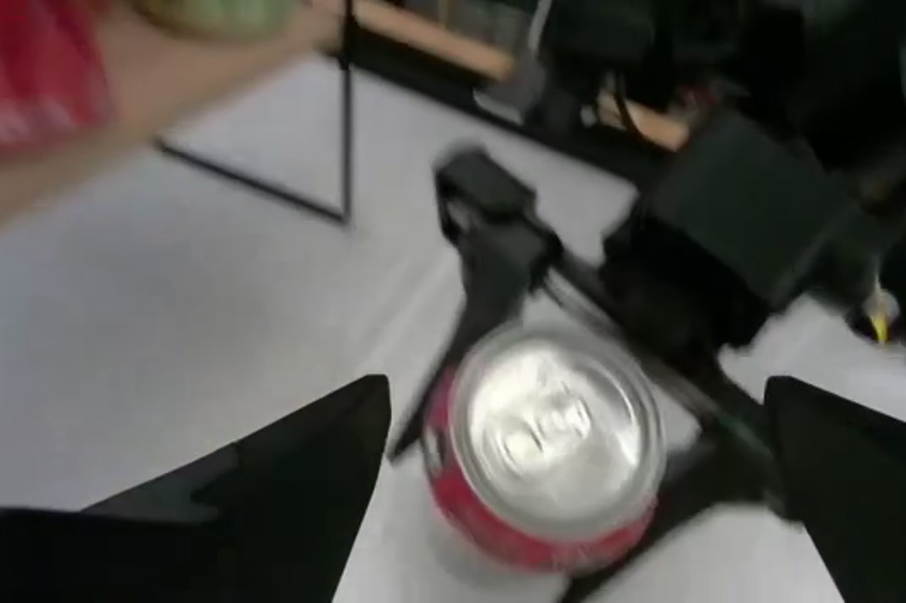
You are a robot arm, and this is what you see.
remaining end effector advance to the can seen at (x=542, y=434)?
approximately 0.02 metres
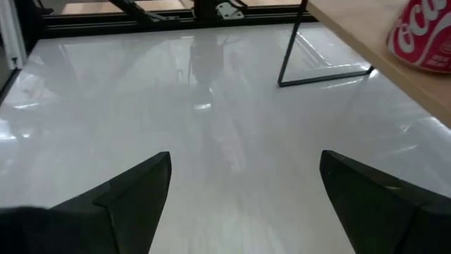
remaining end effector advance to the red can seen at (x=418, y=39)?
approximately 0.10 metres
